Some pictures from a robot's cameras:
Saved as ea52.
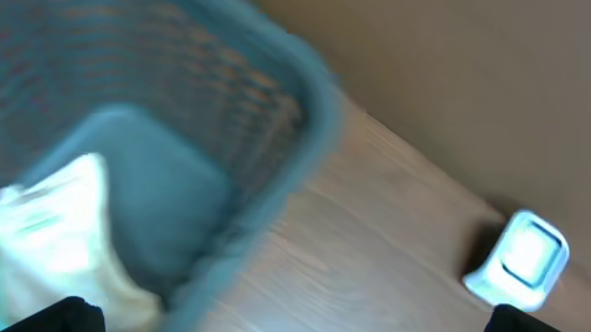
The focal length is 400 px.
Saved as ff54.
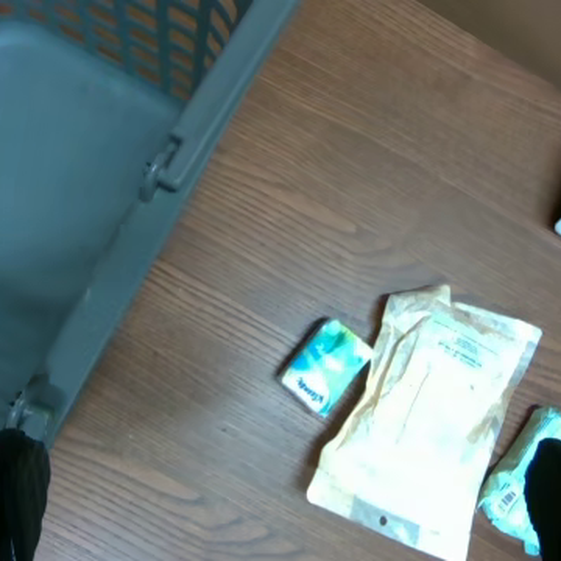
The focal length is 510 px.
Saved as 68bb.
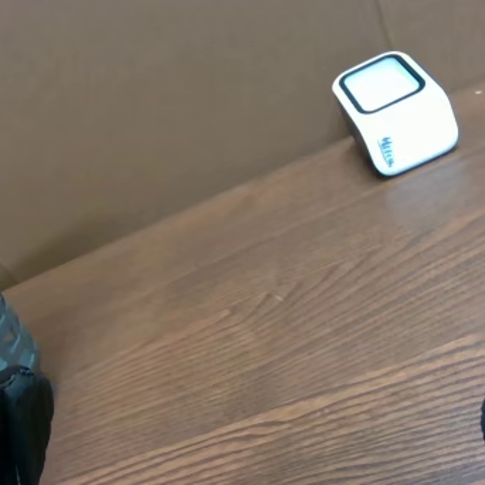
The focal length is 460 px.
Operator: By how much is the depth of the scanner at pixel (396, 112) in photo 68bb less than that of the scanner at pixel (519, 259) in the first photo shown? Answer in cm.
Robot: 10.8 centimeters
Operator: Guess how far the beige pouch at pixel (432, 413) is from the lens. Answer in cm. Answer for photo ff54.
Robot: 44.0 centimeters
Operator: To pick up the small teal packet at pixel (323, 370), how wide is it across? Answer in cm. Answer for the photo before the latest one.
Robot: 7.4 centimeters
